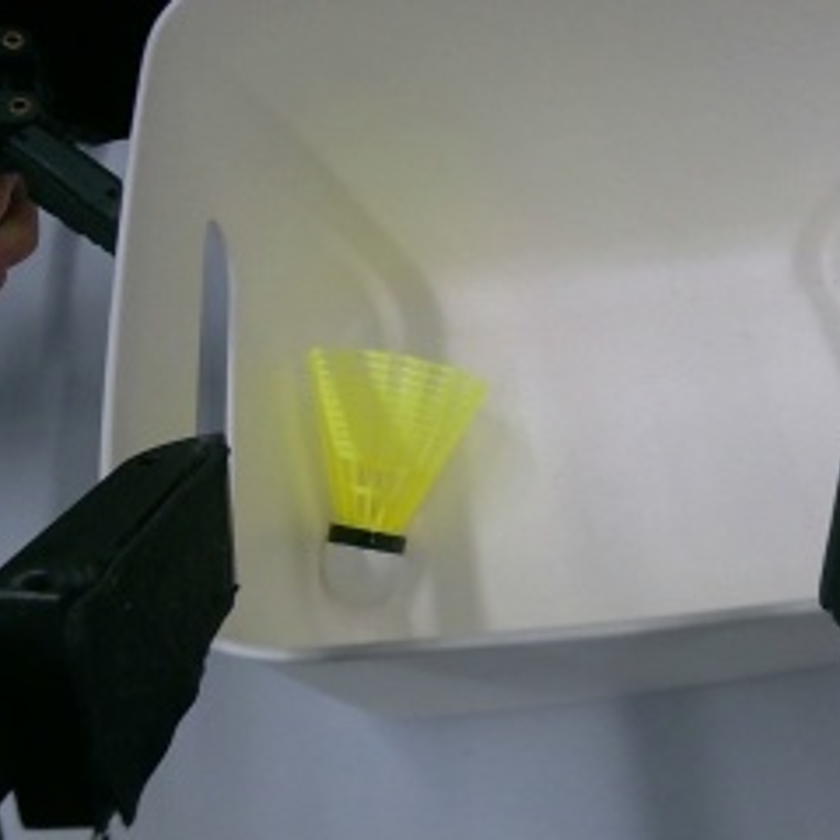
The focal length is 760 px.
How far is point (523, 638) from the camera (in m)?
0.114
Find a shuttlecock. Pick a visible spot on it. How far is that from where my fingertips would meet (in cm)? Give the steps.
Where the fingertips would meet: at (513, 478), depth ≈ 11.2 cm
Shuttlecock: at (400, 400), depth ≈ 24.7 cm
Forward = object depth − fingertip depth = 24.7 − 11.2 = 13.5 cm
Right of the fingertips ≈ -2.6 cm
Down from the fingertips ≈ -1.5 cm
Straight-line distance = √(forward² + right² + down²) = √(13.5² + (-2.6)² + (-1.5)²) = 13.8 cm
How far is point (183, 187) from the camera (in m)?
0.188
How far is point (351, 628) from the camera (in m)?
0.249
